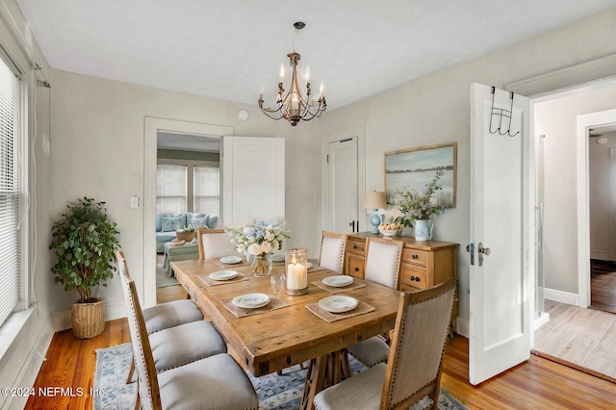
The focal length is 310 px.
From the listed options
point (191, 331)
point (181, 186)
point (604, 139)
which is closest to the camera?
point (191, 331)

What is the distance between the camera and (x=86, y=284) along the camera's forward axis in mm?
2963

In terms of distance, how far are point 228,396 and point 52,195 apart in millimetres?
2959

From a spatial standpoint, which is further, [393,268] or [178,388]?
[393,268]

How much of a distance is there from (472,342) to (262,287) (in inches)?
59.1

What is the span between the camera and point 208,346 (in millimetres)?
1836

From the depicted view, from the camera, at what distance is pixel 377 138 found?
3854 millimetres

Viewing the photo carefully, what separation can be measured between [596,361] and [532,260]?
858 millimetres

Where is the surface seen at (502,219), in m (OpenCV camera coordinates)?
(1.45, 0.11, 2.32)

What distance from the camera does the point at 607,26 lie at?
2.11 m

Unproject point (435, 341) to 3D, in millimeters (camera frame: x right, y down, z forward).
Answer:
(541, 577, 1320)

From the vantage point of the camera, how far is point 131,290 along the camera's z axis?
1298 mm

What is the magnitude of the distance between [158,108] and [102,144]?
0.74 m

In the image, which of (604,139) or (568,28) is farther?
(604,139)

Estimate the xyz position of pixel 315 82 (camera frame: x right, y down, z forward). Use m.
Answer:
(0.08, -1.35, 3.42)

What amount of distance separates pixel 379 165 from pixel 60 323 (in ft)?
12.5

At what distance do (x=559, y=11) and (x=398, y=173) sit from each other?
1.85 metres

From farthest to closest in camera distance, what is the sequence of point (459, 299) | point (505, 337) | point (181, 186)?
point (181, 186)
point (459, 299)
point (505, 337)

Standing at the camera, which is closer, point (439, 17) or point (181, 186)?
point (439, 17)

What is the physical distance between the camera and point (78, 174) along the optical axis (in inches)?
128

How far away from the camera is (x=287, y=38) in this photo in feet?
8.11

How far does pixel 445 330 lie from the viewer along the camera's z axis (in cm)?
138

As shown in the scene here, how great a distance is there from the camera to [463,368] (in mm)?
2391
